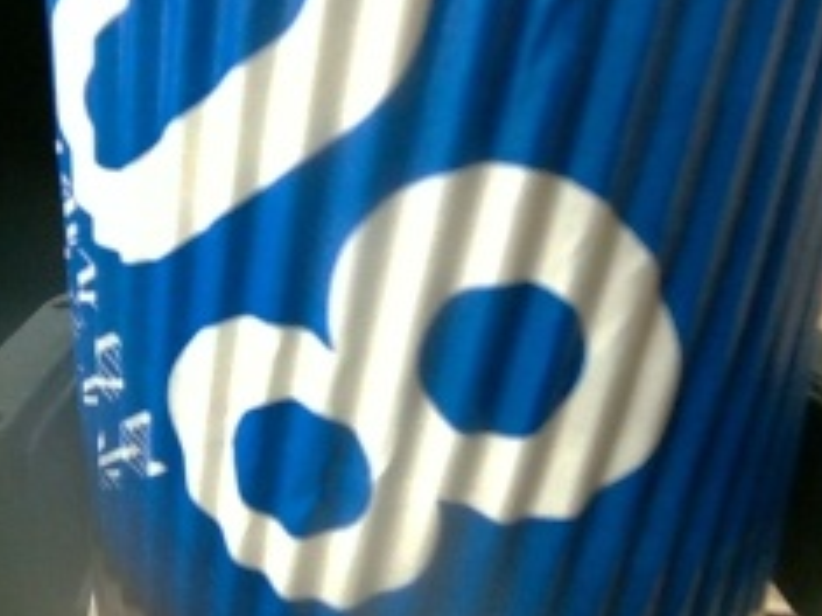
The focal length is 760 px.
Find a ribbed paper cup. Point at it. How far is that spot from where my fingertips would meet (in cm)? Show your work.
Where the fingertips would meet: pixel (394, 323), depth ≈ 11.2 cm
Ribbed paper cup: pixel (435, 295), depth ≈ 4.7 cm
Forward = object depth - fingertip depth = 4.7 - 11.2 = -6.5 cm
Right of the fingertips ≈ -0.3 cm
Down from the fingertips ≈ -0.6 cm
Straight-line distance = √(forward² + right² + down²) = √((-6.5)² + (-0.3)² + (-0.6)²) = 6.5 cm
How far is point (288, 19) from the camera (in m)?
0.044
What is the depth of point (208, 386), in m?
0.053
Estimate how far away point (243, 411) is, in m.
0.052
